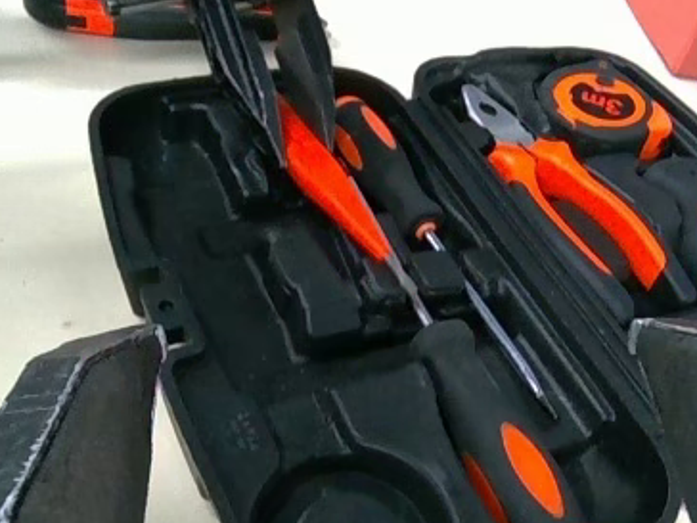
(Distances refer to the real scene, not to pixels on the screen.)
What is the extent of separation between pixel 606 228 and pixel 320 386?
0.147m

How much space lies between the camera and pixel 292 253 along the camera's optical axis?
278 millimetres

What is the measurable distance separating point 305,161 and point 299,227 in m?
0.027

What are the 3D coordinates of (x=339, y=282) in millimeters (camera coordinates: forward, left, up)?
(272, 3, -8)

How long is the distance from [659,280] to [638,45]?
263 mm

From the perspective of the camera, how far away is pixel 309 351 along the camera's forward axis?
25.2 cm

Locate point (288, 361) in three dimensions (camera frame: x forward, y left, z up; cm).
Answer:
(24.9, 2.0, -3.3)

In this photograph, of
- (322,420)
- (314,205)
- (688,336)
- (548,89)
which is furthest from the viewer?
(548,89)

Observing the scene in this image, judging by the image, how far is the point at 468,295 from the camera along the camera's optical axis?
27.7 centimetres

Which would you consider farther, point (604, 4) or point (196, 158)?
point (604, 4)

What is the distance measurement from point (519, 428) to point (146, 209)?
15.9cm

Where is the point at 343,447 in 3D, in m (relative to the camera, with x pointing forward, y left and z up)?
(0.223, 0.001, -0.056)

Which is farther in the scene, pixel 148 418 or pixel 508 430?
pixel 508 430

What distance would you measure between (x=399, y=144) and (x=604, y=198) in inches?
3.50

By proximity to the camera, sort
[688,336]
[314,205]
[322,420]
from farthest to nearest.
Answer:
[314,205] → [322,420] → [688,336]

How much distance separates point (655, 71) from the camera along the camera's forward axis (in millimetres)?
473

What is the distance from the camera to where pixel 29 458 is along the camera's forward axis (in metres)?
0.061

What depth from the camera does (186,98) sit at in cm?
32.4

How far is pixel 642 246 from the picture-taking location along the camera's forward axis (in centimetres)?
30.2

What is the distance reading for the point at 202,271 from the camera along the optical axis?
0.272 meters

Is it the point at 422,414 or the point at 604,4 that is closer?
the point at 422,414

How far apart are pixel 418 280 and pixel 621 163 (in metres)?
0.133

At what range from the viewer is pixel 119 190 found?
11.04 inches
